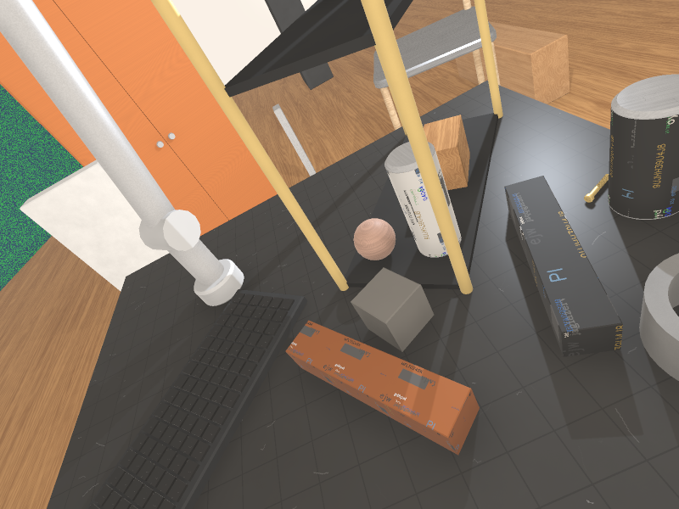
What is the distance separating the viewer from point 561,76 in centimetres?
160.0

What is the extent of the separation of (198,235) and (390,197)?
288mm

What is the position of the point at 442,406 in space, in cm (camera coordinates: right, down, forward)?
(8.2, 12.1, 30.3)

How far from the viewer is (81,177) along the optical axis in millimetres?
1419

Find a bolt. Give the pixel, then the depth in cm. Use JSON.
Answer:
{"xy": [596, 189], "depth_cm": 43.0}

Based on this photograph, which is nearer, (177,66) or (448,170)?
(448,170)

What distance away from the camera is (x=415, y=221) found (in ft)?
1.39

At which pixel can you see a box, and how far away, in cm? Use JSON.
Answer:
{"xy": [389, 384], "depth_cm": 33.6}

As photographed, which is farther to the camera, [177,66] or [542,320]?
[177,66]

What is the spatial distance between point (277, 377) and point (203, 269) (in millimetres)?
211

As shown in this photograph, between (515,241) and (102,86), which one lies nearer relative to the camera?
(515,241)

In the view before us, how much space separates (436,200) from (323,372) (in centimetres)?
19.9

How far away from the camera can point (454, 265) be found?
15.25 inches

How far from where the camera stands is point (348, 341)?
388 millimetres

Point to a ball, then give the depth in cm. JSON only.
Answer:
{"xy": [374, 239], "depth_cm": 46.1}

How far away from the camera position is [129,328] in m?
0.65

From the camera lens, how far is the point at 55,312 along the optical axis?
7.518ft

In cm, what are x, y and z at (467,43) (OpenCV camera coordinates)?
(43.4, -71.7, 129.5)

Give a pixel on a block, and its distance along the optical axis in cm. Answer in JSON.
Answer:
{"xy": [451, 149], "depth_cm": 49.2}

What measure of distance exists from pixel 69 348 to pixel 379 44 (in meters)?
2.27

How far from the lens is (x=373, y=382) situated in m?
0.34
